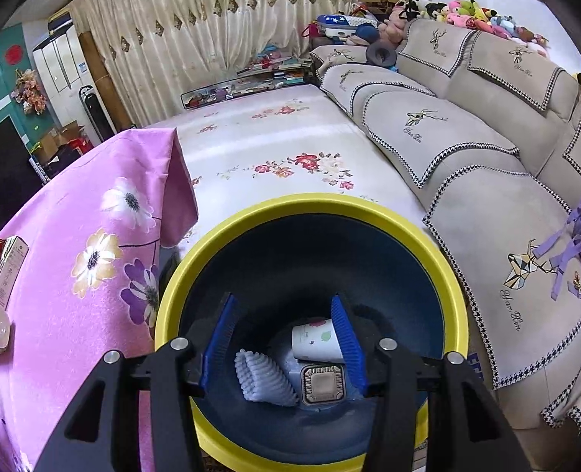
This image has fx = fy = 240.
**Question:** What distance separates the point at <330, 382> from the camera?
A) 16.8 cm
B) 28.8 cm
**Answer:** B

**Question:** Tell me if the point at <156, 345> is farther away than the point at <186, 276>.
A) No
B) Yes
**Answer:** A

**Question:** At what distance from the camera does the point at <226, 61> appear?
A) 194.4 cm
B) 383.6 cm
**Answer:** A

**Question:** Of the two, the point at <169, 161> and the point at <330, 48>, which is closest to the camera?
A) the point at <169, 161>
B) the point at <330, 48>
**Answer:** A

**Question:** I'm wondering how far the point at <330, 48> is from the point at <330, 382>.
A) 427.1 cm
B) 92.2 cm
C) 198.4 cm
**Answer:** C

**Question:** Range to the point at <204, 330>?
A) 4.3 cm
B) 8.3 cm
**Answer:** B

